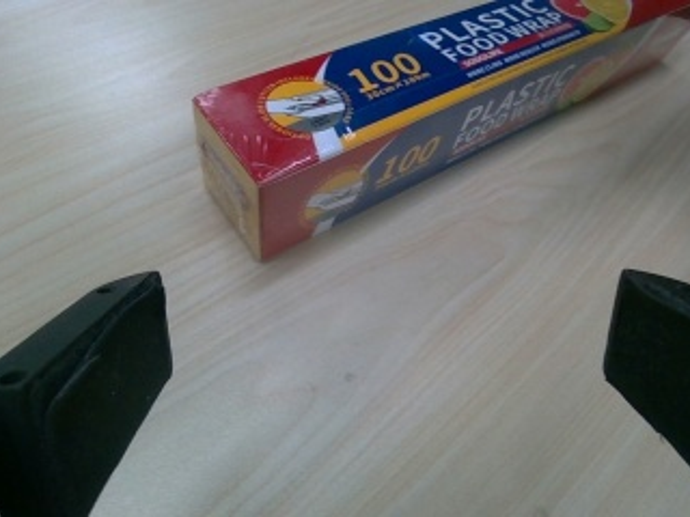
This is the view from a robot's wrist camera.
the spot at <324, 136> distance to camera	0.179 metres.
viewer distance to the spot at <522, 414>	0.189 metres.
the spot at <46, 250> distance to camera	0.191 metres.
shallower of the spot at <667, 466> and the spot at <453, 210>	The spot at <667, 466>.
